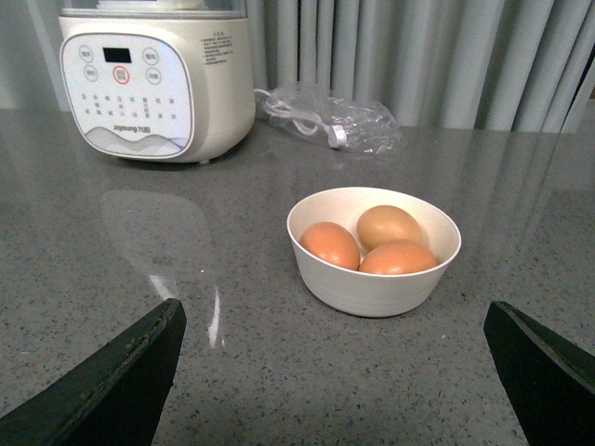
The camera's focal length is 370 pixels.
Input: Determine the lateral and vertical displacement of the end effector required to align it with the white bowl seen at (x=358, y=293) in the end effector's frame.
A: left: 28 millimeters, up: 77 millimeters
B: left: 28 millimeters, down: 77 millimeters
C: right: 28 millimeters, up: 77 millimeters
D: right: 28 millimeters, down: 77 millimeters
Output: D
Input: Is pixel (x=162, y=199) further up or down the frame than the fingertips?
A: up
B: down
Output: A
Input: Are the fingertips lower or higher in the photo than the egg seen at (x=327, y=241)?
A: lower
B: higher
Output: A
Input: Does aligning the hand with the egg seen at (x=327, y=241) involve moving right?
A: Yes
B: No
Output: A
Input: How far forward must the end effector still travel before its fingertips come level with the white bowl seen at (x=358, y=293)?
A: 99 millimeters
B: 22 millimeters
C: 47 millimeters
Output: A
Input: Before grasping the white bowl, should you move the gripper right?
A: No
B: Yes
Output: B
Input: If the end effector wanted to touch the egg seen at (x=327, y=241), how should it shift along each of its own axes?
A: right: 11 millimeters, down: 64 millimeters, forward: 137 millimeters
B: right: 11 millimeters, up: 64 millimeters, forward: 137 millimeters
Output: A
